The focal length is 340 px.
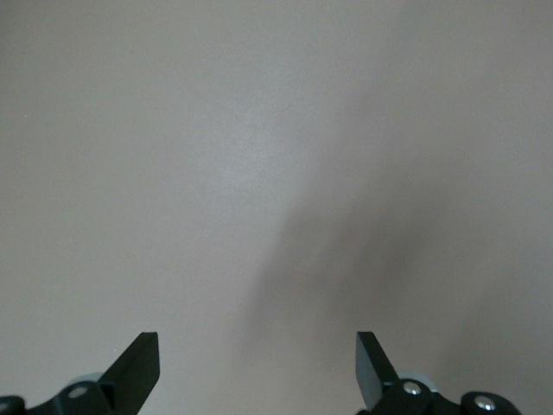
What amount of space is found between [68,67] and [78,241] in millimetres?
169

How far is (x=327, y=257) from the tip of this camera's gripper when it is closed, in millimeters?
168

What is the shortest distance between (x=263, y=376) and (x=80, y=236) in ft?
0.761

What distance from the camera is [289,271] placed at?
32.4cm

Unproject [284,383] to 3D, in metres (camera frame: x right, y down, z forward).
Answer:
(0.006, 0.173, 0.335)

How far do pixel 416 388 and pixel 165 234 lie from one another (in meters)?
0.276

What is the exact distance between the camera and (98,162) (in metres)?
0.326

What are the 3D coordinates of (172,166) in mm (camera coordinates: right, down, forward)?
(-103, -43, 322)

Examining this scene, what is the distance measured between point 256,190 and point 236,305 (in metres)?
0.115

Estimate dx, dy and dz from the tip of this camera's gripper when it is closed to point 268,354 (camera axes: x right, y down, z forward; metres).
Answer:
(-0.001, 0.081, 0.169)

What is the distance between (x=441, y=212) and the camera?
0.311 metres

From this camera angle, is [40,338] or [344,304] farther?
[40,338]

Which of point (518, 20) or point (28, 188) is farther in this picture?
point (28, 188)

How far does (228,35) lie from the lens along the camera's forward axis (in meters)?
0.308

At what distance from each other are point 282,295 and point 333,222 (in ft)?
0.285

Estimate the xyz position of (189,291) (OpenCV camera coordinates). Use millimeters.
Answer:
(-89, 80, 333)

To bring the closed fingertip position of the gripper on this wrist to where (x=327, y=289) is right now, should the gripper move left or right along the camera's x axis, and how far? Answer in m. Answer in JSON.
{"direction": "right", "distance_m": 0.057}

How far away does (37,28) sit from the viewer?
12.49 inches

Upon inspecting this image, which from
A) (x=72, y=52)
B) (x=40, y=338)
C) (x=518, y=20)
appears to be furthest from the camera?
(x=40, y=338)

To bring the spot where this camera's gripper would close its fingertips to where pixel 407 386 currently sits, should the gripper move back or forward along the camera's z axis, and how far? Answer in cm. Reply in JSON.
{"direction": "back", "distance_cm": 6.0}

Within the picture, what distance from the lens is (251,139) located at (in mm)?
315

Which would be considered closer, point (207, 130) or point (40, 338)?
point (207, 130)

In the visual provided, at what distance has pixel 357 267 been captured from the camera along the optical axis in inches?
12.60

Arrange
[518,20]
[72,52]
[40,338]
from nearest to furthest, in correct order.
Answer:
[518,20]
[72,52]
[40,338]

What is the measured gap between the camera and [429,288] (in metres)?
0.318

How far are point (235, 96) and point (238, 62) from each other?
0.101 ft

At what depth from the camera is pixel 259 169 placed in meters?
0.317
